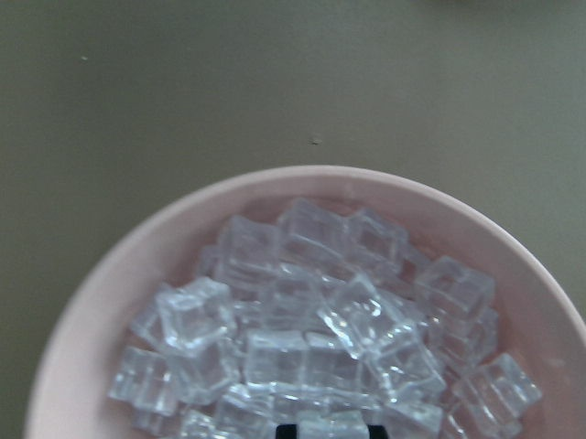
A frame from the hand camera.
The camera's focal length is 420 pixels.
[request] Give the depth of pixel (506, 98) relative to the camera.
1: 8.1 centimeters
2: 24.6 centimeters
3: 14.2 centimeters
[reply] 2: 24.6 centimeters
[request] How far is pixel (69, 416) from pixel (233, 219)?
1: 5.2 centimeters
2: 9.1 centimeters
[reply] 2: 9.1 centimeters
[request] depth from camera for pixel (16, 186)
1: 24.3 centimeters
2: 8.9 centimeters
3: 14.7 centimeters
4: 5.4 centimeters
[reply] 1: 24.3 centimeters
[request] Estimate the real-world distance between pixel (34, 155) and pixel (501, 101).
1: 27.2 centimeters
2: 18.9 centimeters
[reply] 1: 27.2 centimeters
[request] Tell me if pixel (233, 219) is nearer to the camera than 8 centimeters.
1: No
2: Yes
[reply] 1: No
